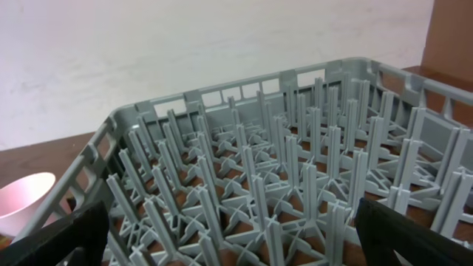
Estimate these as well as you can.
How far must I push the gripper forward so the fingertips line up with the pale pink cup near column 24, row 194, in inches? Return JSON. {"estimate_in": 7}
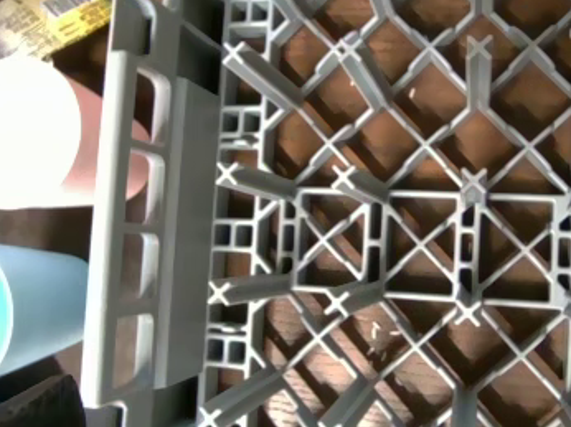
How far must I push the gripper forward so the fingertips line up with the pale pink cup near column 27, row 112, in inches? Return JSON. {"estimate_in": 7}
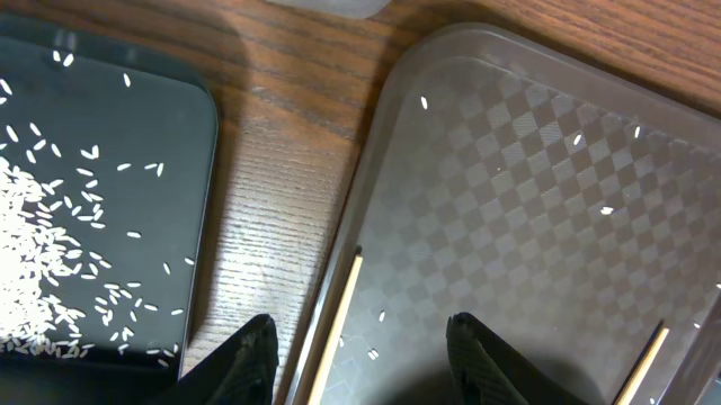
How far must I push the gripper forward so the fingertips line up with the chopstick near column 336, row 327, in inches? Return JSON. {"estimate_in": 4}
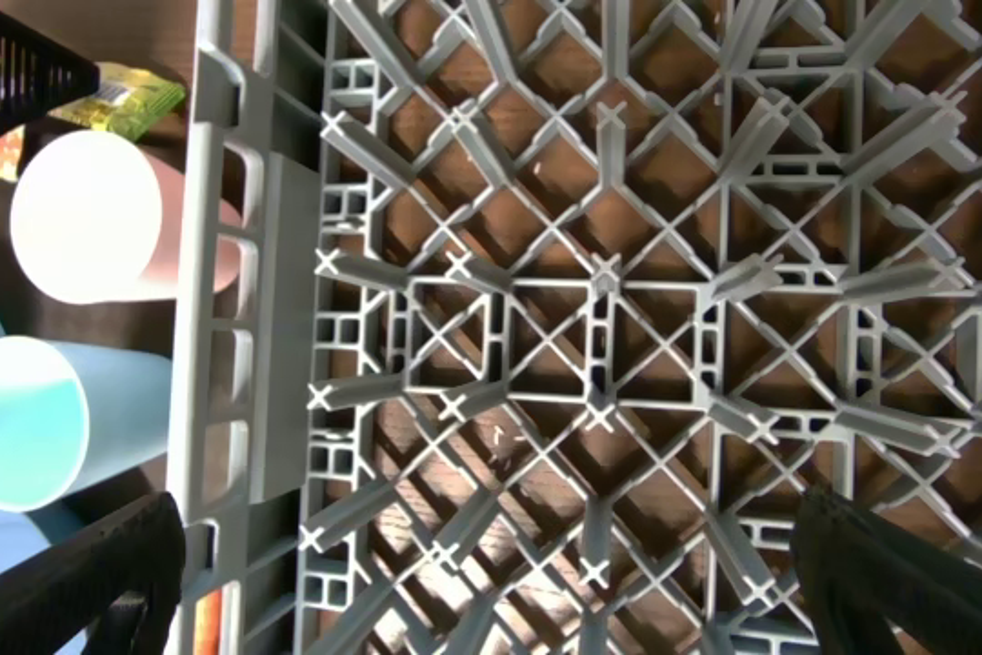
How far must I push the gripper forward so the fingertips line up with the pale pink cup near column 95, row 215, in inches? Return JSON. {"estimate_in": 7}
